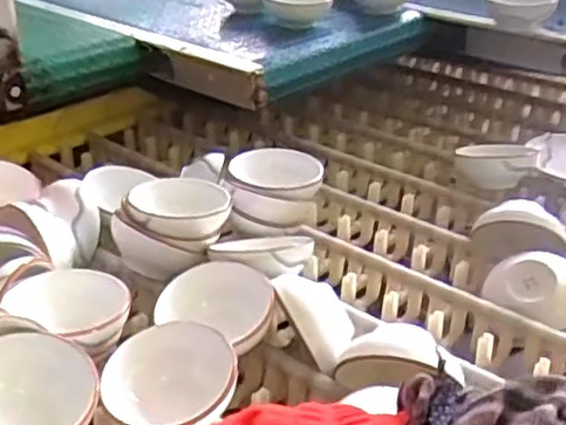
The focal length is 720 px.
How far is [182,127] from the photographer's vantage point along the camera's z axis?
118.1 centimetres

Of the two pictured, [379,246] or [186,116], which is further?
[186,116]

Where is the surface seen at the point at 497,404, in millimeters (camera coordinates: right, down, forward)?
(89, 80, 305)

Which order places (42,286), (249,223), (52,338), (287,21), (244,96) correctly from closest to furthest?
(52,338) → (42,286) → (249,223) → (244,96) → (287,21)

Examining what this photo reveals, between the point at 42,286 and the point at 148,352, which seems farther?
the point at 42,286

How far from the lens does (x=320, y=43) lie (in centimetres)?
101.5

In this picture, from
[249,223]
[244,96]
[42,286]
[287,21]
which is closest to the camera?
[42,286]

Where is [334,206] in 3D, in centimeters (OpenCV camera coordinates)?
(6.8, -0.8, 96.0)

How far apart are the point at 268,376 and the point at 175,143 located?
0.509 m

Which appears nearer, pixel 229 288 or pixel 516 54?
pixel 229 288

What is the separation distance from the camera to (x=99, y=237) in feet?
2.682

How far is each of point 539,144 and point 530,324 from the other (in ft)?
1.233

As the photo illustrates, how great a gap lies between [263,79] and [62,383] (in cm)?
51.0

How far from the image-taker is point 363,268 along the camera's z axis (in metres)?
0.833

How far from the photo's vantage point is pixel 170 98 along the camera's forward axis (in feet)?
3.710

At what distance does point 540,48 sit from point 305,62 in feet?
1.110

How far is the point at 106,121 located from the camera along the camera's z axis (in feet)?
3.893

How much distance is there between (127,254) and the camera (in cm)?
74.0

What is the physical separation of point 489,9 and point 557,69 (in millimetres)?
131

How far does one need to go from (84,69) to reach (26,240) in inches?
16.20

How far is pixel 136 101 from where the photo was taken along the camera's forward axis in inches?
45.37

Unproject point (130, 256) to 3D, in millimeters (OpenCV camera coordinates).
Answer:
(-156, 45, 740)

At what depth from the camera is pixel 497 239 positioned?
2.647 feet
